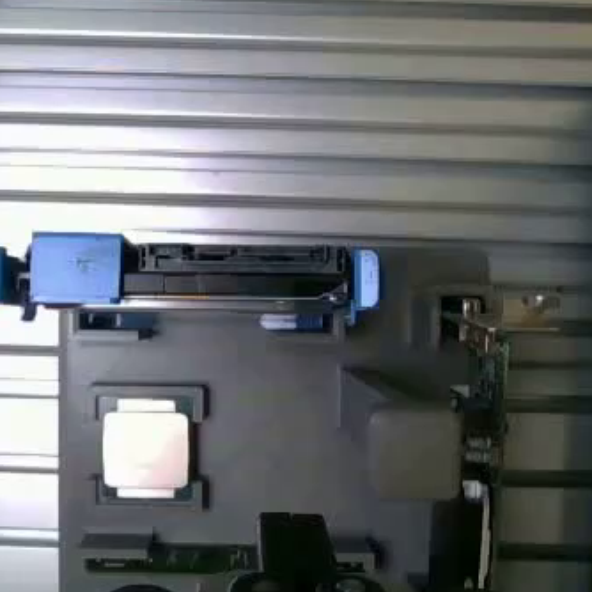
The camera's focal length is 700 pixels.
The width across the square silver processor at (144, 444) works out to 42mm.
